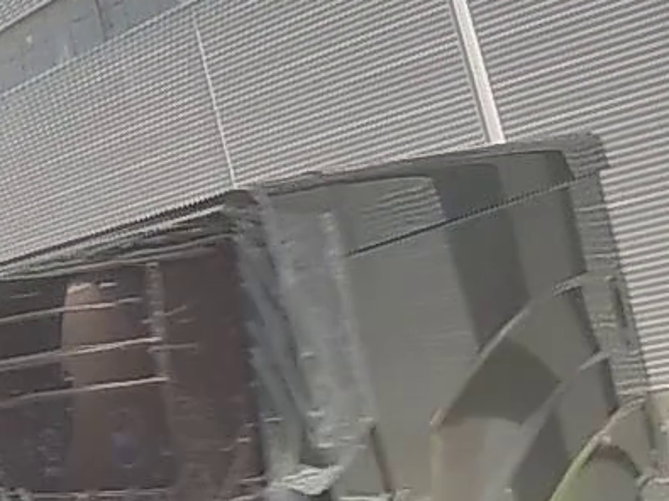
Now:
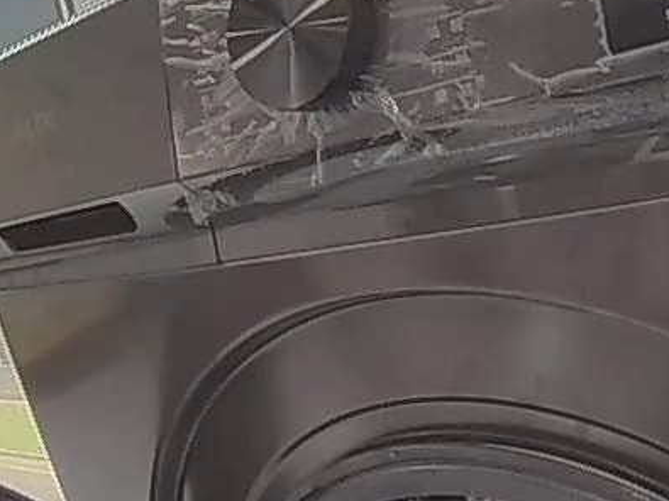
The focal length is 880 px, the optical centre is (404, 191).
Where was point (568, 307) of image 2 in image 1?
out of view
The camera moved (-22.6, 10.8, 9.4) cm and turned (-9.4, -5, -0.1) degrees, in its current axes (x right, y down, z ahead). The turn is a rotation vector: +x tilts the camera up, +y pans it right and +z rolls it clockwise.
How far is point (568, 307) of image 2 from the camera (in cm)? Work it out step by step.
Same point in image 1: out of view, so can't triangulate
Estimated depth ≈ 29.3 cm
